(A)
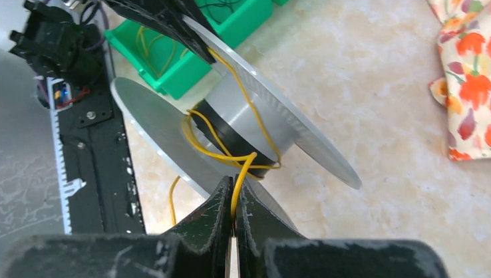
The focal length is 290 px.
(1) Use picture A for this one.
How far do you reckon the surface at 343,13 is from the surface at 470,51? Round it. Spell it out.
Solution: eight inches
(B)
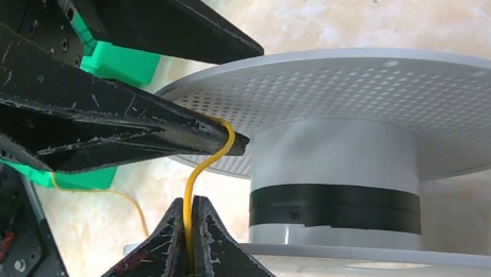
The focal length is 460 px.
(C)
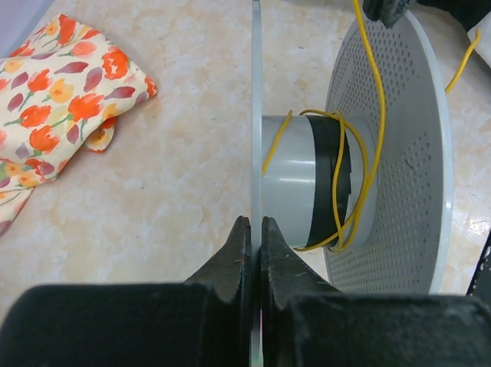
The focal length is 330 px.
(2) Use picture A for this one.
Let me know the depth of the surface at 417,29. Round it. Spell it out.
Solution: eighteen inches
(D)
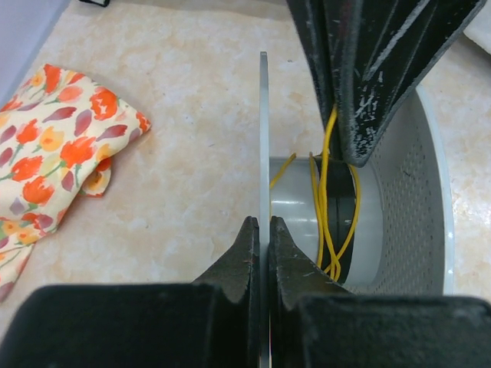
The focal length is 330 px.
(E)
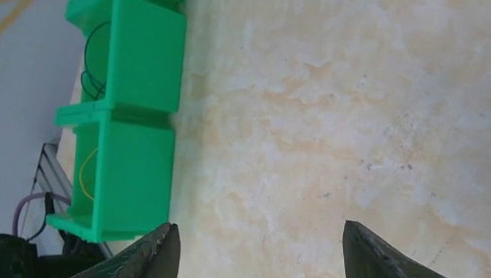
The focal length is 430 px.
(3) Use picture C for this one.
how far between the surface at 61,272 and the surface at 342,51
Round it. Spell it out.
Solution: sixteen inches
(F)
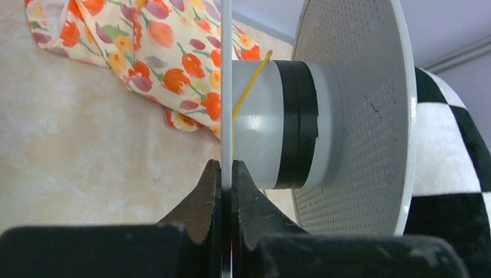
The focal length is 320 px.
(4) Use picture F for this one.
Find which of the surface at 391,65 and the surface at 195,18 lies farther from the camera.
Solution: the surface at 195,18
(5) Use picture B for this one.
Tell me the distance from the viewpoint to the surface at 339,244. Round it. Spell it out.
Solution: seven inches
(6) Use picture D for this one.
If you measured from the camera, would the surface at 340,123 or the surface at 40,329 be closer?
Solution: the surface at 40,329
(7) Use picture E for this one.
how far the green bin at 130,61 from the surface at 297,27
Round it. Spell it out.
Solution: seven inches
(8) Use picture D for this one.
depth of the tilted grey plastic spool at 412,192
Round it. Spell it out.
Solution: five inches
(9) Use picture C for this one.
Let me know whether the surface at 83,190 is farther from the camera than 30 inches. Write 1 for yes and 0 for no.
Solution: 0
